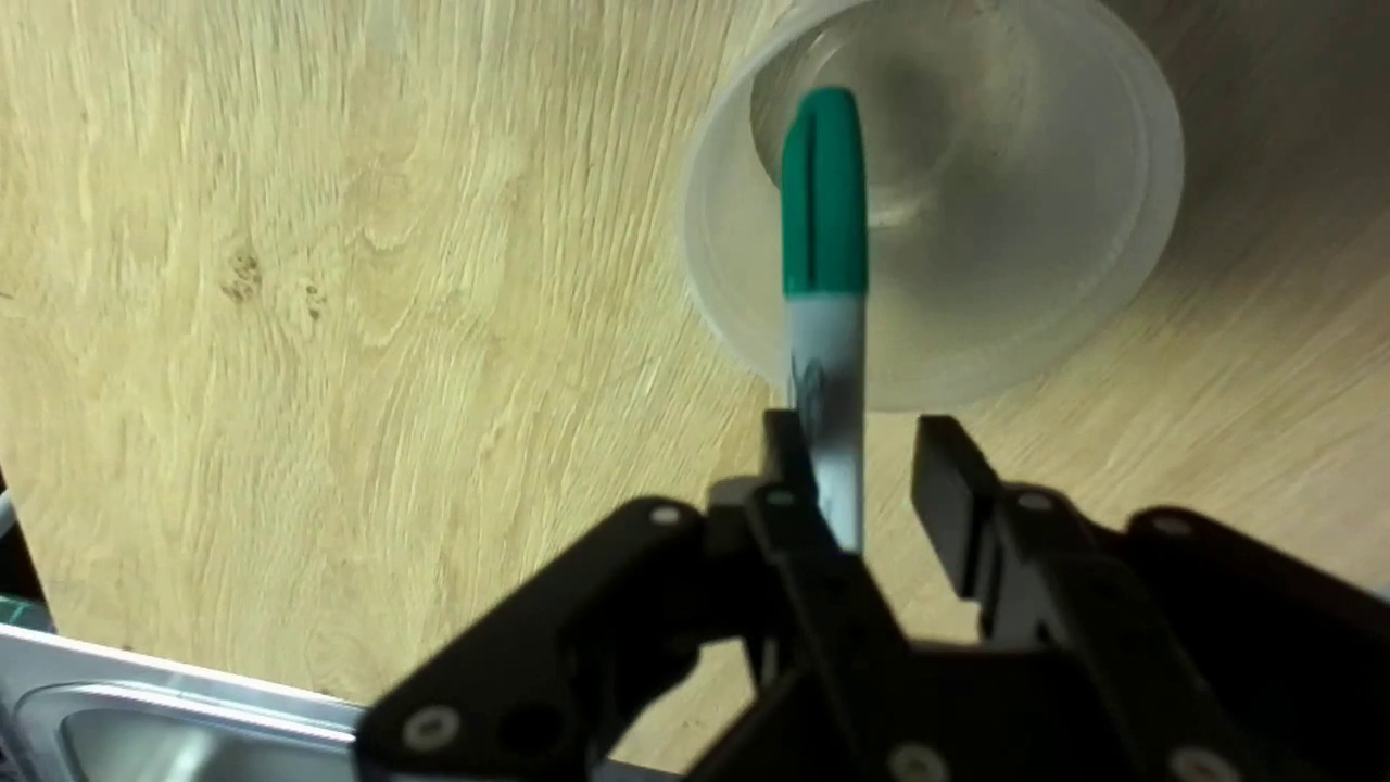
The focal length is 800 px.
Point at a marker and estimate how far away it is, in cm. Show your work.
Position in the image: (822, 150)
Edge pixels: (788, 321), (865, 320)
Size in pixels = sqrt((865 - 788)^2 + (321 - 320)^2) = 77 px
Actual size: about 1.7 cm
Depth = focal length * actual size / size in pixels = 800 * 1.7 / 77 = 17.7 cm
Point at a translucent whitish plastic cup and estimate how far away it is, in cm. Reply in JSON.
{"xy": [1011, 88], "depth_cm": 24.0}
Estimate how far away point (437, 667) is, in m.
0.09
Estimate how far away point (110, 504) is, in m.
0.40
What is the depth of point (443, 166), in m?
0.27
